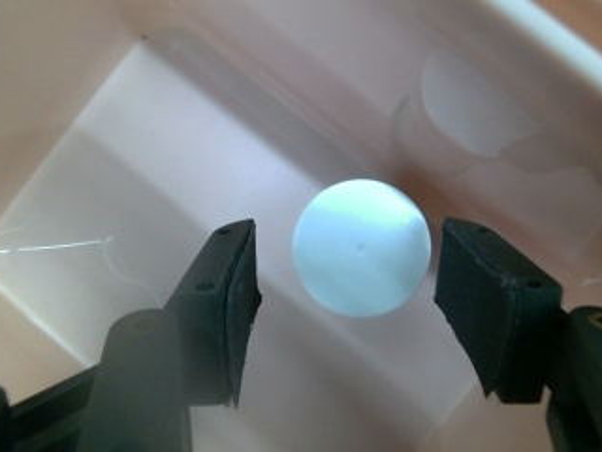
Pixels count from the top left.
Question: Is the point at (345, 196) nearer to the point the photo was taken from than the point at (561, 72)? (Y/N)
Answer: Y.

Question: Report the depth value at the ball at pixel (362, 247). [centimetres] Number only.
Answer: 11.5

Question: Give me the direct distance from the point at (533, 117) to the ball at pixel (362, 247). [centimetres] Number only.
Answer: 10.6

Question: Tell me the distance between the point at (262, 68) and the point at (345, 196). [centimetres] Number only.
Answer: 8.7

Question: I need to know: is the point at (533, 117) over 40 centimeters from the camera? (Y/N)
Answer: N.

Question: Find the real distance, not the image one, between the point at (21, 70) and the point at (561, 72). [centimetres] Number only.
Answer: 20.6

